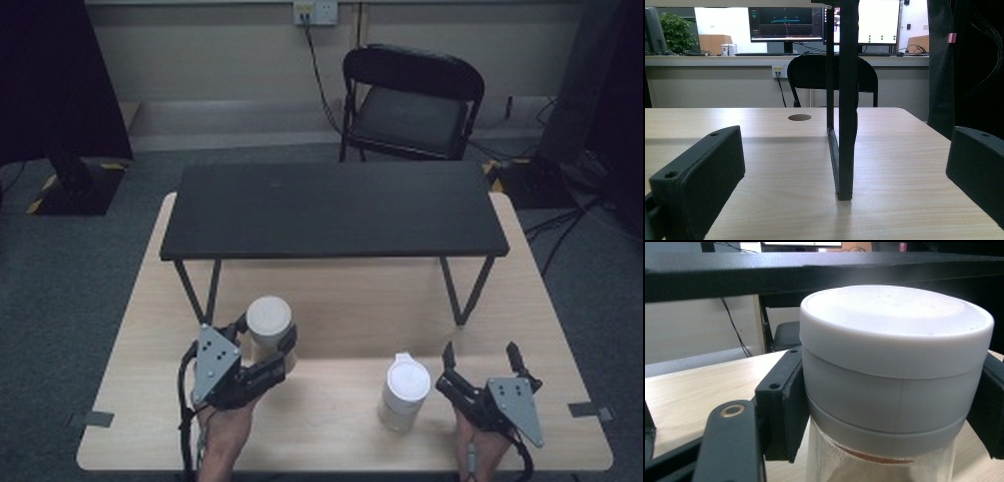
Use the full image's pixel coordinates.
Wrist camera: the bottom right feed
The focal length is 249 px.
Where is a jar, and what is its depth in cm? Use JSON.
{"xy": [896, 373], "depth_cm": 5.9}
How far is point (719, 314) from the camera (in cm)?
140.2
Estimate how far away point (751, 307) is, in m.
1.485
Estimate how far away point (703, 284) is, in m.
0.141
